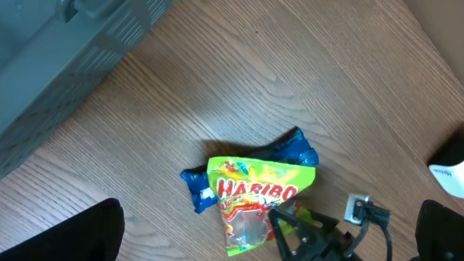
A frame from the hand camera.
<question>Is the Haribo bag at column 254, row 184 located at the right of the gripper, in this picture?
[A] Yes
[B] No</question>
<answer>[B]</answer>
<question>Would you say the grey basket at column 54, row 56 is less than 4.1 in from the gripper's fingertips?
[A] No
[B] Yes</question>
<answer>[A]</answer>
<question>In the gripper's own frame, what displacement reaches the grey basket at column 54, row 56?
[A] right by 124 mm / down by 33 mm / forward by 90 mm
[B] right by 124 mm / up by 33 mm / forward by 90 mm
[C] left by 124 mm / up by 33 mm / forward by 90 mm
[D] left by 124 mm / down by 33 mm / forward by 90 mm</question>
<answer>[C]</answer>
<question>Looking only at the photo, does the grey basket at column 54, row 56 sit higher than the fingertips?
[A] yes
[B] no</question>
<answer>[A]</answer>
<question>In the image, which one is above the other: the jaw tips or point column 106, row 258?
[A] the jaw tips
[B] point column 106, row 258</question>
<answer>[A]</answer>
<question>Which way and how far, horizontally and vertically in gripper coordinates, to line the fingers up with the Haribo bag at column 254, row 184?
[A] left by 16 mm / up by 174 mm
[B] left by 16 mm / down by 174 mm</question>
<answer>[B]</answer>
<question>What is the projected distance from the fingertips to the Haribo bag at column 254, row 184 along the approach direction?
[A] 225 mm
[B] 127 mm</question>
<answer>[A]</answer>
